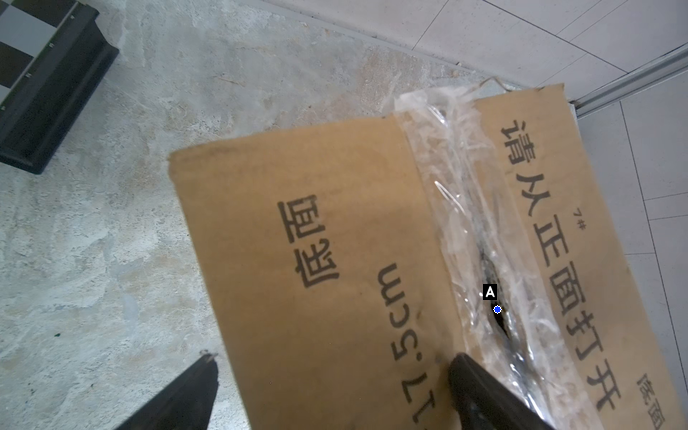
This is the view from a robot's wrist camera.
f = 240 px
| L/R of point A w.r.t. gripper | Right. |
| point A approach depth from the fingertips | 1.2cm. |
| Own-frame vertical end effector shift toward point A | Up. |
